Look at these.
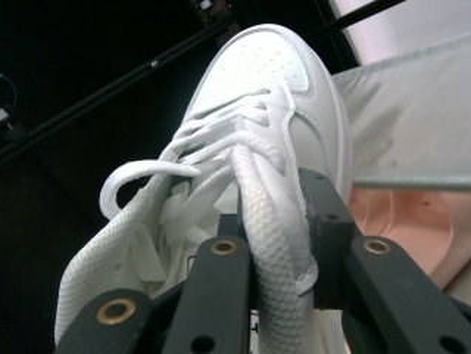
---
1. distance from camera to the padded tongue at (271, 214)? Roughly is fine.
approximately 3 inches
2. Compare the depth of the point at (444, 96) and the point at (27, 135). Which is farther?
the point at (27, 135)
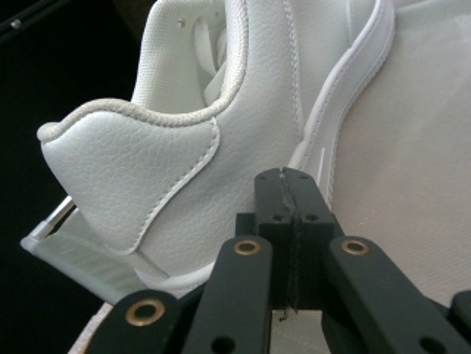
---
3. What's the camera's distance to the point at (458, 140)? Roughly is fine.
approximately 6 inches
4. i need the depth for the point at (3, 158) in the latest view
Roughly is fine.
approximately 39 inches
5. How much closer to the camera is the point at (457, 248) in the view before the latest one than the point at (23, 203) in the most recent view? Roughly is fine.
28 inches
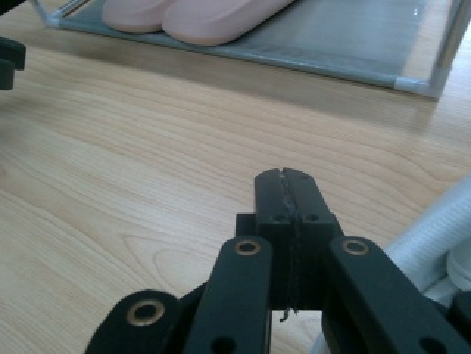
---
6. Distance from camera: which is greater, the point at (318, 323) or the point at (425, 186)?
the point at (425, 186)
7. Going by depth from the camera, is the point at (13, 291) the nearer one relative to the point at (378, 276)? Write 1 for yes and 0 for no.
0
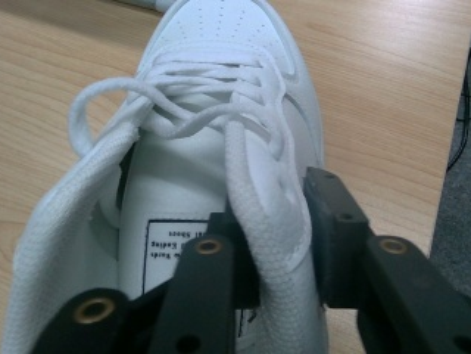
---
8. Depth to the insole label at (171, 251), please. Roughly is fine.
approximately 4 inches
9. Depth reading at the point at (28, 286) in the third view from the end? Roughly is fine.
approximately 42 inches
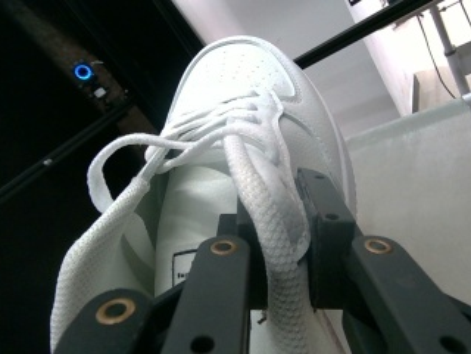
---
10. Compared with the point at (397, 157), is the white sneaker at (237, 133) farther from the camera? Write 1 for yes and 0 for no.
0
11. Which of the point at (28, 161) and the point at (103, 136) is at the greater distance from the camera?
the point at (103, 136)
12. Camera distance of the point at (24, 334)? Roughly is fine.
approximately 43 inches
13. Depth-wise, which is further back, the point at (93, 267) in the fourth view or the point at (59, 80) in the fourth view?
the point at (59, 80) in the fourth view
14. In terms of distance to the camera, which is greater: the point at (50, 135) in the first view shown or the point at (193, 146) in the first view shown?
the point at (50, 135) in the first view shown
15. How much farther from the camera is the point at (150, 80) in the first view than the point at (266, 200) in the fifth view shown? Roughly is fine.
46 inches
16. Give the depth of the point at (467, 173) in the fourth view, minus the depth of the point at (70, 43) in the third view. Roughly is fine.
17 inches
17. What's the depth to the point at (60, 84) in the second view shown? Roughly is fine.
approximately 42 inches
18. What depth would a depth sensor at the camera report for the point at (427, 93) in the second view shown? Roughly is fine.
approximately 7 inches
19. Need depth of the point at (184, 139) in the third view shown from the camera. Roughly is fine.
approximately 11 inches
